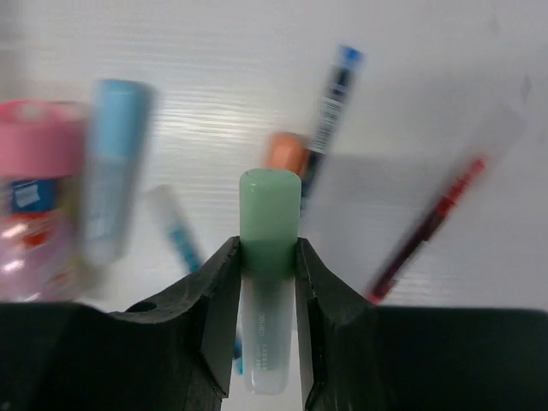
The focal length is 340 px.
Operator: So how far away from us is the red pen seen at (428, 227) in this picture?
Robot: 197 millimetres
Operator: Does the green highlighter seen at (270, 206) lie closer than 12 millimetres to the tips of the claw? Yes or no?
Robot: No
Operator: gripper to the red pen seen at (428, 227): go left or go right?
Robot: Right
